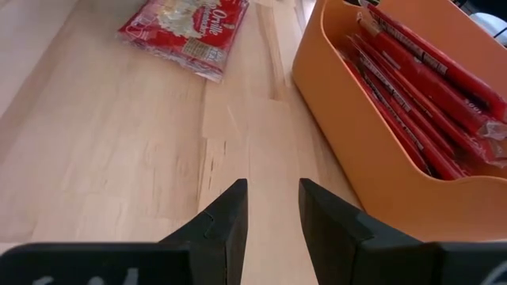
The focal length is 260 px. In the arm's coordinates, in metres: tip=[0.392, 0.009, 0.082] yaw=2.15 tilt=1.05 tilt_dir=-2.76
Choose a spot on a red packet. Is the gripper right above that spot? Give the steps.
Red packet: at (184, 30)
Where the gripper would land: (224, 246)
Offset right in the picture ≈ -0.067 m
Offset up in the picture ≈ 0.221 m
Picture right, in the arm's axes = (cos(yaw), sin(yaw)) = (cos(2.15), sin(2.15)) = (-0.547, 0.837)
Picture up, in the arm's axes = (-sin(yaw), cos(yaw)) = (-0.837, -0.547)
Move = offset right × picture right + offset up × picture up = -0.067 × (-0.547, 0.837) + 0.221 × (-0.837, -0.547) = (-0.148, -0.177) m
New position = tip + move = (0.392, 0.009) + (-0.148, -0.177) = (0.244, -0.168) m
Distance to move = √((-0.148)² + (-0.177)²) = 0.231 m
Lined up (within 0.02 m)? 0.231 ≥ 0.02, so no
